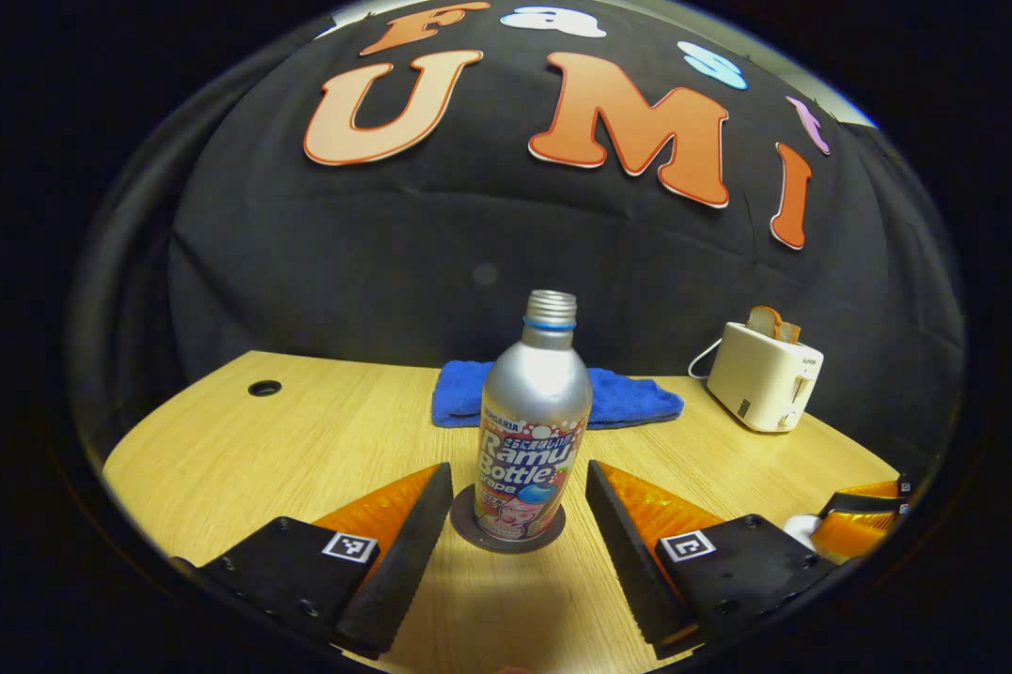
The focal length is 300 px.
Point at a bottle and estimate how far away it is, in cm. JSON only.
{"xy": [532, 422], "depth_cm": 14.7}
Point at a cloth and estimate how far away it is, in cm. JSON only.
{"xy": [624, 398], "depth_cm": 39.7}
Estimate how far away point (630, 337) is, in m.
0.528
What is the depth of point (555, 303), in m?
0.147
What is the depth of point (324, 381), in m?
0.409
